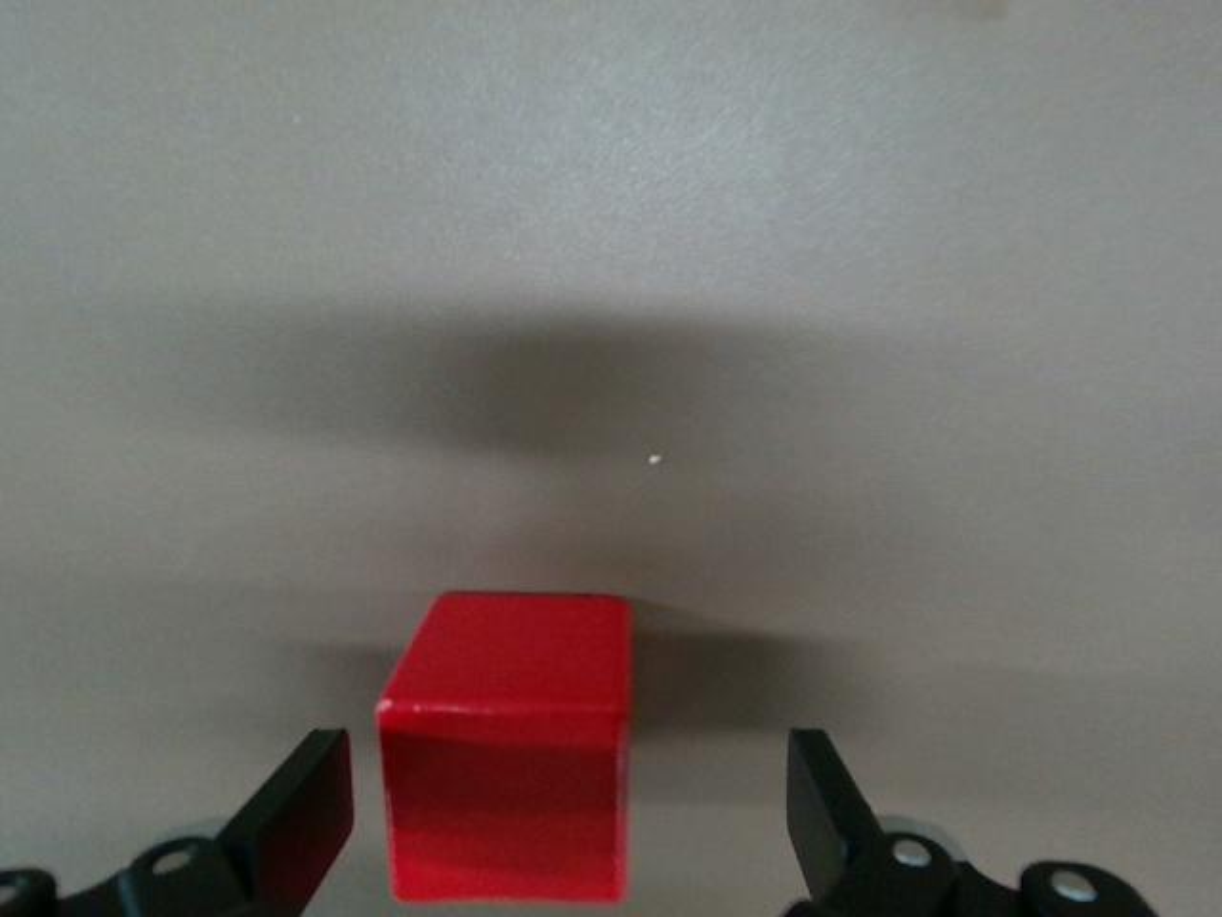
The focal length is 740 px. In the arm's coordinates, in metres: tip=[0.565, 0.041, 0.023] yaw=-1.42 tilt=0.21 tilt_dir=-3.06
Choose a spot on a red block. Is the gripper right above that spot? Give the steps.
Red block: pixel (506, 742)
Going straight down, the gripper lands at: (570, 746)
Gap right in the image ≈ -0.010 m
Gap up in the image ≈ 0.014 m
Image right, in the arm's axes = (cos(yaw), sin(yaw)) = (cos(-1.42), sin(-1.42)) = (0.150, -0.989)
Image up, in the arm's axes = (-sin(yaw), cos(yaw)) = (0.989, 0.150)
Move = gap right × image right + gap up × image up = -0.010 × (0.150, -0.989) + 0.014 × (0.989, 0.150) = (0.012, 0.012) m
New position = tip + move = (0.565, 0.041) + (0.012, 0.012) = (0.577, 0.053) m
Length of the move = √(0.012² + 0.012²) = 0.017 m
Lined up (within 0.02 m)? 0.017 < 0.02, so yes
